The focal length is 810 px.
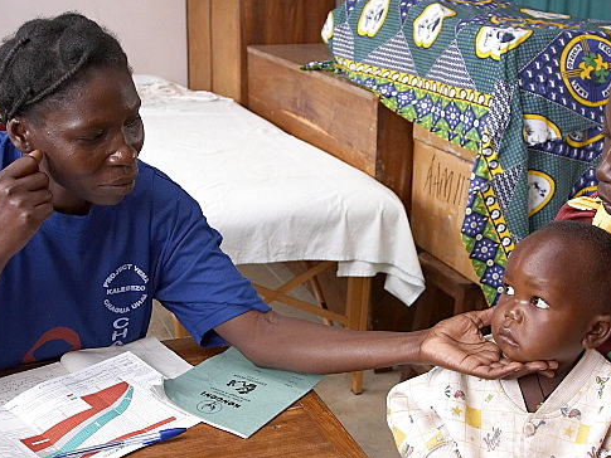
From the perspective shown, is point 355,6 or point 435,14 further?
point 355,6

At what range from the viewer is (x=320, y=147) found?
11.3 ft

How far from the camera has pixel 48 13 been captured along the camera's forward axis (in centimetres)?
527

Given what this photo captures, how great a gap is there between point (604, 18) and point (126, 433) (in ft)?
13.0

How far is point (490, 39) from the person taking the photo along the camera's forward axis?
2.48 m

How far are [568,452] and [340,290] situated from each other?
233 centimetres

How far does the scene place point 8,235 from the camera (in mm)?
1224

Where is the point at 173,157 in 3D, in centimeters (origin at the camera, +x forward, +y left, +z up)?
(310, 50, 27)

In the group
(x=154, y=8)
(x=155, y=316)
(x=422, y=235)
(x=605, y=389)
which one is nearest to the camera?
(x=605, y=389)

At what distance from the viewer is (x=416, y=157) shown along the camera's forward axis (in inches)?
117

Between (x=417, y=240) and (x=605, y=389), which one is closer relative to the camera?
(x=605, y=389)

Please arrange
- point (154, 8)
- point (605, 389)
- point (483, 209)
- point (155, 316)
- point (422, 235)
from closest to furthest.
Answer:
1. point (605, 389)
2. point (483, 209)
3. point (422, 235)
4. point (155, 316)
5. point (154, 8)

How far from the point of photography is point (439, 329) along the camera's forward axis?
134 centimetres

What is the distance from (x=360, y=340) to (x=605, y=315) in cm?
39

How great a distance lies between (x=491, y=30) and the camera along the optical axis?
8.19 feet

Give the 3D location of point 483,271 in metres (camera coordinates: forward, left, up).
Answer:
(2.57, -0.56, -0.13)

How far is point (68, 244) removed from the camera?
1400mm

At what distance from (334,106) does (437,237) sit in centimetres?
70

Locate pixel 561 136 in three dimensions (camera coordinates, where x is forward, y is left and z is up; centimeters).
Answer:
(240, -75, 27)

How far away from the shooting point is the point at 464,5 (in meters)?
2.80

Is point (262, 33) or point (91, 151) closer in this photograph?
point (91, 151)

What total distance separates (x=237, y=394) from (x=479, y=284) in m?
1.53

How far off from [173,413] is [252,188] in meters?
1.58
